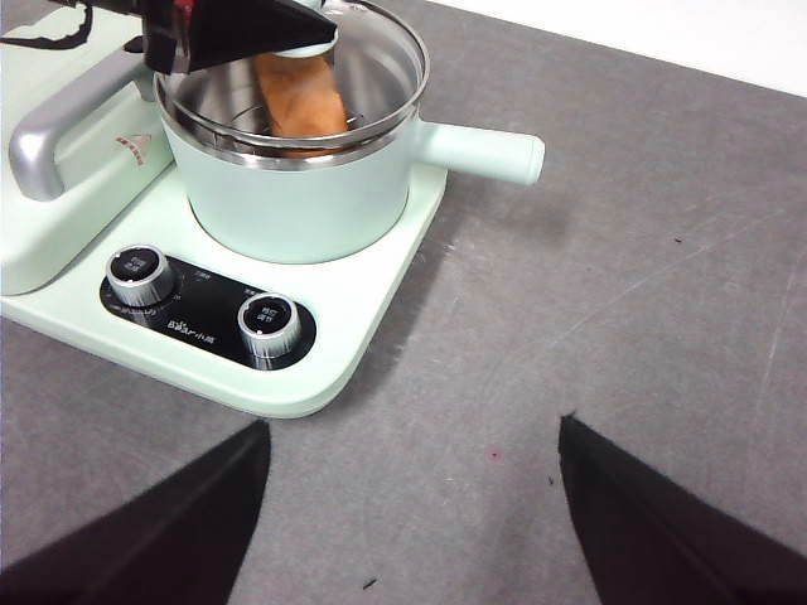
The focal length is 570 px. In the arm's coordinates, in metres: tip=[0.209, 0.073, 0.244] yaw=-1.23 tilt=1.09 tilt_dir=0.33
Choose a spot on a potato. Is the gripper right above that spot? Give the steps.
Potato: at (300, 95)
Going straight down, the gripper lands: below the image
Error right in the image ≈ -0.066 m
Error up in the image ≈ 0.254 m
Image right, in the arm's axes = (cos(yaw), sin(yaw)) = (cos(-1.23), sin(-1.23)) = (0.334, -0.942)
Image up, in the arm's axes = (-sin(yaw), cos(yaw)) = (0.942, 0.334)
Move = error right × image right + error up × image up = -0.066 × (0.334, -0.942) + 0.254 × (0.942, 0.334) = (0.217, 0.147) m
Goal = tip + move = (0.209, 0.073) + (0.217, 0.147) = (0.426, 0.220) m
Distance to move = √(0.217² + 0.147²) = 0.262 m
Lined up (within 0.02 m)? 0.262 ≥ 0.02, so no
